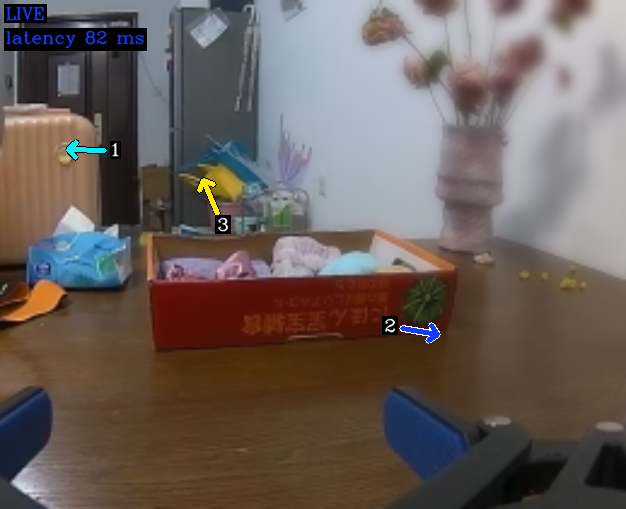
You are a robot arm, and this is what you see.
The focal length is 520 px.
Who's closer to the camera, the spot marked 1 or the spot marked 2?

spot marked 2

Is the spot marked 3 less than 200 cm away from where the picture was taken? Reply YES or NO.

NO

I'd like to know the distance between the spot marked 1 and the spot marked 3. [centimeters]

239.8

